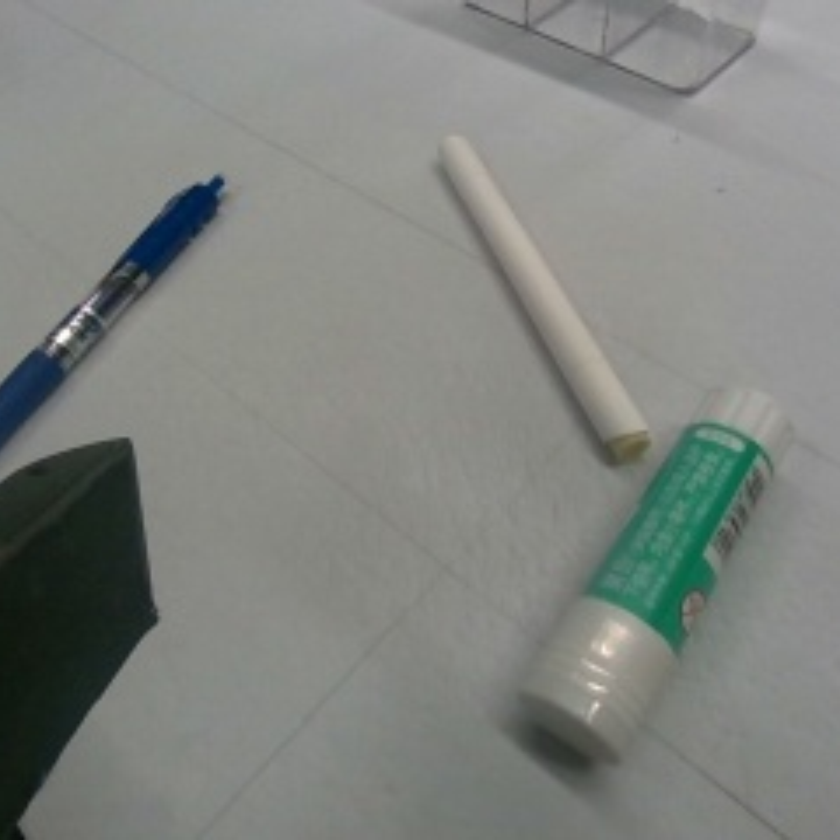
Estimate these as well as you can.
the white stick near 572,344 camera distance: 0.226 m
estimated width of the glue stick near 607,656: 0.024 m
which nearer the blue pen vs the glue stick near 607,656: the glue stick
